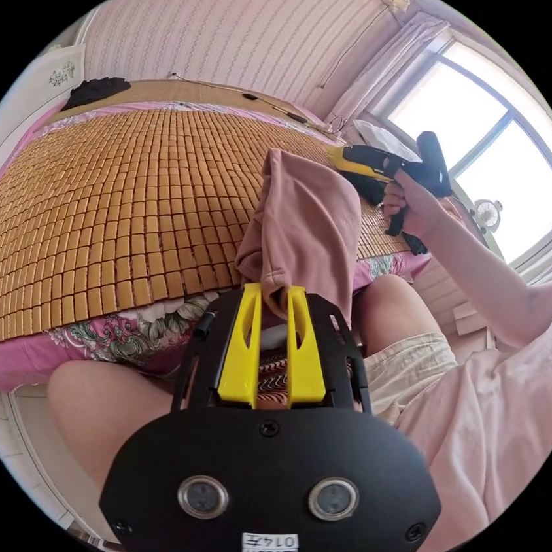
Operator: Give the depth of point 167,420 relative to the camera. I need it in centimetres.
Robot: 4.2 centimetres.
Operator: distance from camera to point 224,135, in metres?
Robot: Looks like 0.530 metres.
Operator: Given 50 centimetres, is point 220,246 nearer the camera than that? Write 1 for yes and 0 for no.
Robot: 1
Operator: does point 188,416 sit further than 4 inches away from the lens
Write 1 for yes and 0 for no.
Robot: 0
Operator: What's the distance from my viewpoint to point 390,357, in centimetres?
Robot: Depth: 26.0 centimetres.
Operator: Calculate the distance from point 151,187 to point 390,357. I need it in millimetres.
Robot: Approximately 552 millimetres.
